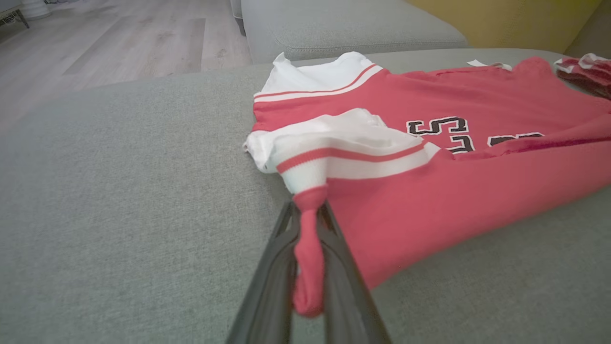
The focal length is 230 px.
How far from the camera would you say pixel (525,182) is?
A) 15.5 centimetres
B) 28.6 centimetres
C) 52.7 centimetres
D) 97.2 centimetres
A) 15.5 centimetres
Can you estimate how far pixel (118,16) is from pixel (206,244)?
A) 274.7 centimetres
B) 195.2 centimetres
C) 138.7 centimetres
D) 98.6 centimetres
A) 274.7 centimetres
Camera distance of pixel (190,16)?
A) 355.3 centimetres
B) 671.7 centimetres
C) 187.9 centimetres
C) 187.9 centimetres
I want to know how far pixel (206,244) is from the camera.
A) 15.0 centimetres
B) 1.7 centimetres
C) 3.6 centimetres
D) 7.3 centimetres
A) 15.0 centimetres
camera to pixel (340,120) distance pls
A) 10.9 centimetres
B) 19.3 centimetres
B) 19.3 centimetres
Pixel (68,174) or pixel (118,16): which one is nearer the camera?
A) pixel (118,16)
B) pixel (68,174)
B) pixel (68,174)
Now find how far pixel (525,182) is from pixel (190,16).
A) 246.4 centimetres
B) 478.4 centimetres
A) 246.4 centimetres
